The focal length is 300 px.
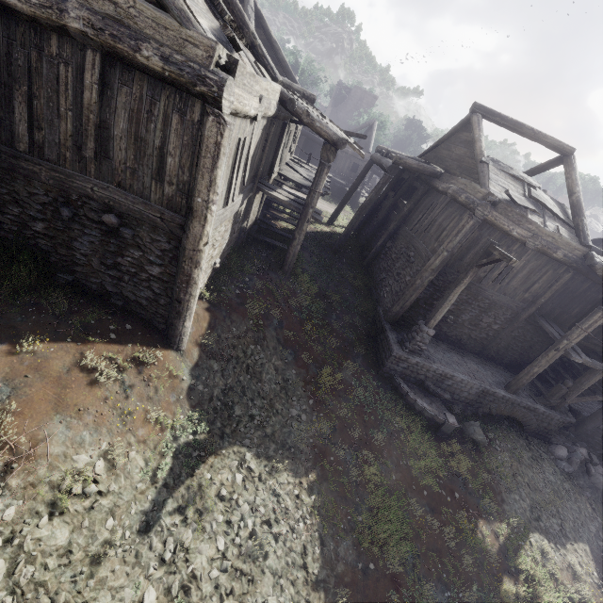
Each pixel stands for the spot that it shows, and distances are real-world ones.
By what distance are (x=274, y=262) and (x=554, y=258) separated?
1096cm

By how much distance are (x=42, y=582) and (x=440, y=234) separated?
13.8 m

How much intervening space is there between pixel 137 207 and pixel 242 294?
4382 mm

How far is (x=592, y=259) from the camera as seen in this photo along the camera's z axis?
36.9 feet

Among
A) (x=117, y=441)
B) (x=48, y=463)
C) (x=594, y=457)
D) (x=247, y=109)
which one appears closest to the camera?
(x=48, y=463)

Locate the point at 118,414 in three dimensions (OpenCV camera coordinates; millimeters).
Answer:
(-3531, 2169, 5809)

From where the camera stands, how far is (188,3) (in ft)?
15.4

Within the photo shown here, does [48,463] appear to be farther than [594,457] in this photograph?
No

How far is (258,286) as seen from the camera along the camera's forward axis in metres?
10.2

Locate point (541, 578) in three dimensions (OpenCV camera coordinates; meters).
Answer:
(6.92, 7.98, 8.70)

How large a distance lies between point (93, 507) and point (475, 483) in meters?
10.8

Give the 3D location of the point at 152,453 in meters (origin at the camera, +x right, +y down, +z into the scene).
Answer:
(-3.00, 3.06, 6.06)

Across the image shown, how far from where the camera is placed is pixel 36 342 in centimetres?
535

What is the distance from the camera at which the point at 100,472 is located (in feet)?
17.0

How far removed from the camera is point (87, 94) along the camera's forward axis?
502cm

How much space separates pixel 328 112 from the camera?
49500 mm

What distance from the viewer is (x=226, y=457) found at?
23.9 ft

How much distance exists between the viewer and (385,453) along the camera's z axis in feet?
30.7

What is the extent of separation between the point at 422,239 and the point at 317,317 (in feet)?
19.1

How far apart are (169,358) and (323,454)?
4.95 metres

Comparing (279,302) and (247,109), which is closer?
(247,109)

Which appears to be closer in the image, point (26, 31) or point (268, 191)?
point (26, 31)

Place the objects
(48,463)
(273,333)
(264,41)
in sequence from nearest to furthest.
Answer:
(48,463)
(273,333)
(264,41)
